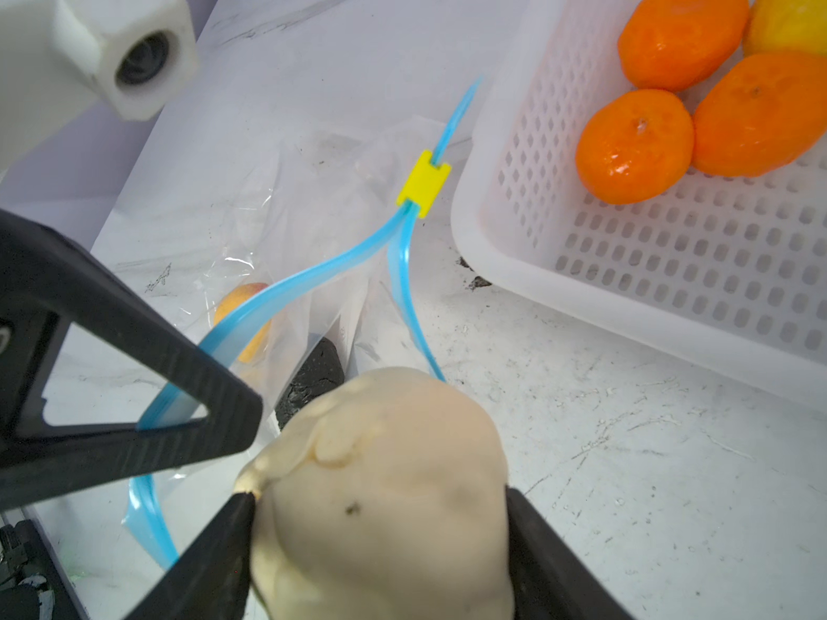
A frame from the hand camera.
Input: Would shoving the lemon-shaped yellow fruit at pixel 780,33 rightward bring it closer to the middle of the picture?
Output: No
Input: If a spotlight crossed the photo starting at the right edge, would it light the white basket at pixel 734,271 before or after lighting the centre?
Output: Before
